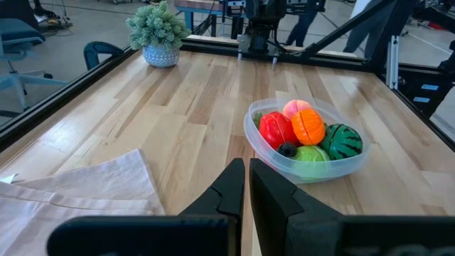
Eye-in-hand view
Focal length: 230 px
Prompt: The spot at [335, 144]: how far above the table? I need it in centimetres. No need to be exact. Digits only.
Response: 5

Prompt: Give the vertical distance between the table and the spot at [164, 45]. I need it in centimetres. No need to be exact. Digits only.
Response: 7

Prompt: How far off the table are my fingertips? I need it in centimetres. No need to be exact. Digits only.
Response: 16

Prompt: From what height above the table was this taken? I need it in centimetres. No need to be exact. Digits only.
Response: 24

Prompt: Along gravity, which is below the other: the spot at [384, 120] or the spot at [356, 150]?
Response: spot at [384, 120]

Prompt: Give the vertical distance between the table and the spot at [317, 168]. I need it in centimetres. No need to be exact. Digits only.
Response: 4

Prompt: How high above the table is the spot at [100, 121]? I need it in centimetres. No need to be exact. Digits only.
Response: 0

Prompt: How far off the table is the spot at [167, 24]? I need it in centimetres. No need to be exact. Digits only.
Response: 11

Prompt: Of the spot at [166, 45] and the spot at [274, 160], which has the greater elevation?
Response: spot at [166, 45]

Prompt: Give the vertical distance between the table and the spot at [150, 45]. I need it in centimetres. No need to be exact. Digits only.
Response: 6

